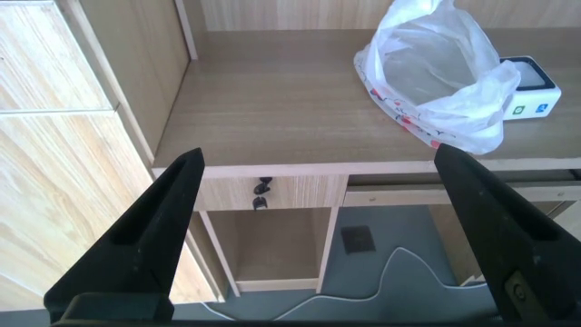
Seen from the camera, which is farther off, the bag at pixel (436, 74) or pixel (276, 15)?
Pixel (276, 15).
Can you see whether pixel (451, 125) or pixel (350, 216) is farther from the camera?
Pixel (350, 216).
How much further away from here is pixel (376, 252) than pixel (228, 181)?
23.3 in.
